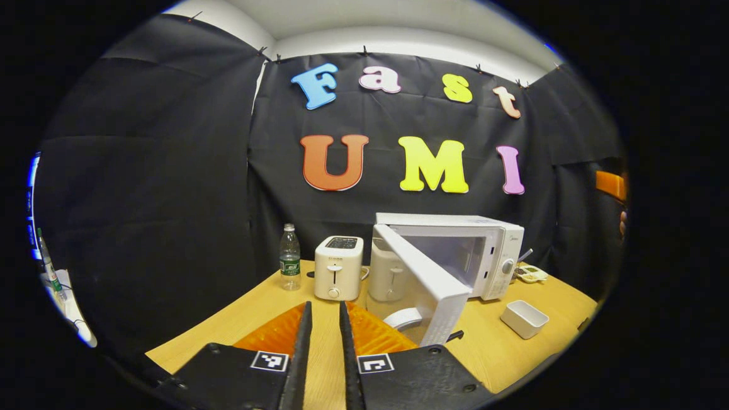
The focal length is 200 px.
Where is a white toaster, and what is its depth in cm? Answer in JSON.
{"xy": [339, 251], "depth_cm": 48.9}
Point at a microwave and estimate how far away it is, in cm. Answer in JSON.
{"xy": [473, 250], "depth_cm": 44.8}
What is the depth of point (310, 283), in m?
0.602
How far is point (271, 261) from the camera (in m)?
0.884
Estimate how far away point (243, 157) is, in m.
0.782
